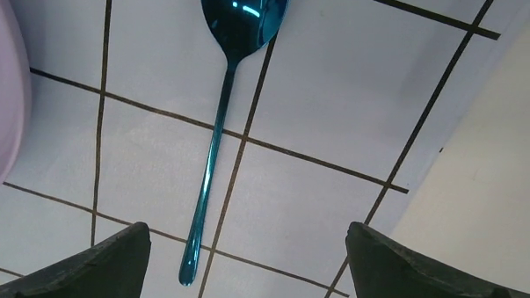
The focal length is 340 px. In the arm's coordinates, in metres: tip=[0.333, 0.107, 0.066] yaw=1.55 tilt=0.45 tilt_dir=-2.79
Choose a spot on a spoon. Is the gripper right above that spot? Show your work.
Spoon: pixel (243, 9)
Going straight down, the gripper lands at: (263, 174)
Error right in the image ≈ -0.010 m
Error up in the image ≈ 0.085 m
Image right, in the arm's axes = (cos(yaw), sin(yaw)) = (cos(1.55), sin(1.55)) = (0.021, 1.000)
Image up, in the arm's axes = (-sin(yaw), cos(yaw)) = (-1.000, 0.021)
Move = error right · image right + error up · image up = -0.010 · (0.021, 1.000) + 0.085 · (-1.000, 0.021) = (-0.085, -0.008) m
Target = tip + move = (0.333, 0.107) + (-0.085, -0.008) = (0.248, 0.099) m
Length of the move = √((-0.085)² + (-0.008)²) = 0.085 m
Lined up (within 0.02 m)? 0.085 ≥ 0.02, so no
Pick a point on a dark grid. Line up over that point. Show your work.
Dark grid: pixel (472, 28)
Going straight down, the gripper lands at: (263, 174)
Error right in the image ≈ 0.091 m
Error up in the image ≈ 0.079 m
Image right, in the arm's axes = (cos(yaw), sin(yaw)) = (cos(1.55), sin(1.55)) = (0.021, 1.000)
Image up, in the arm's axes = (-sin(yaw), cos(yaw)) = (-1.000, 0.021)
Move = error right · image right + error up · image up = 0.091 · (0.021, 1.000) + 0.079 · (-1.000, 0.021) = (-0.077, 0.093) m
Target = tip + move = (0.333, 0.107) + (-0.077, 0.093) = (0.256, 0.200) m
Length of the move = √((-0.077)² + 0.093²) = 0.121 m
Lined up to begin with (within 0.02 m)? 0.121 ≥ 0.02, so no
